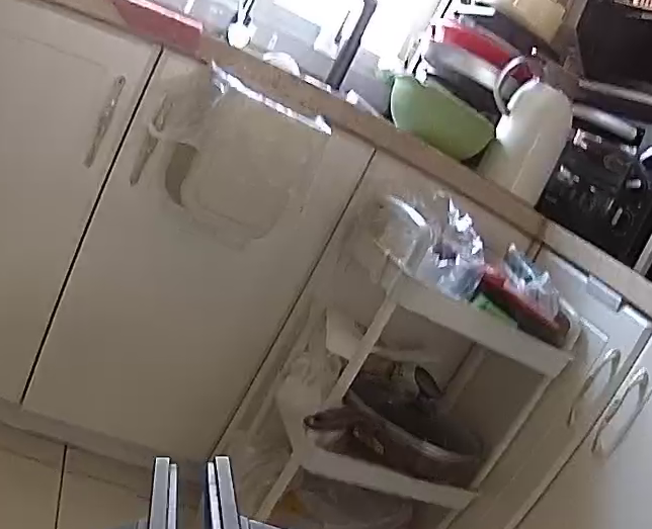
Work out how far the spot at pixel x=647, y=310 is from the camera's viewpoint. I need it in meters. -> 0.862
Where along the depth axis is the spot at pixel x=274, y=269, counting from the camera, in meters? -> 1.023
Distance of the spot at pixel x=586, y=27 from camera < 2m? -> Yes.
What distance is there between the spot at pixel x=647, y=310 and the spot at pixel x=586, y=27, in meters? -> 0.740
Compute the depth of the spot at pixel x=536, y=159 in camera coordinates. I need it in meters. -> 1.154
